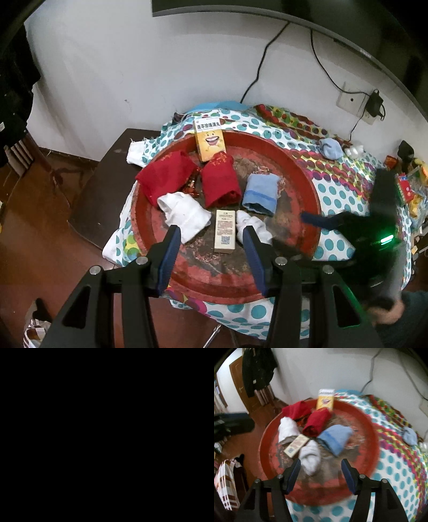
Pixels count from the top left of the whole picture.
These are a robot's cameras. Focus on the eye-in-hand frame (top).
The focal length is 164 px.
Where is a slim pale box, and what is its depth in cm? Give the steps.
Pixel: (225, 231)
Edge pixels: (214, 231), (235, 232)
Span in pixels = √((235 − 214)² + (232 − 231)²) = 21 px
Actual span ≈ 3.0 cm
Distance from the camera = focal length × actual span ÷ span in pixels = 164 × 3.0 ÷ 21 = 23.4 cm
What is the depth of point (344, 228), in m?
0.145
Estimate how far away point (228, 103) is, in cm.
41.9
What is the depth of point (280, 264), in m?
0.070
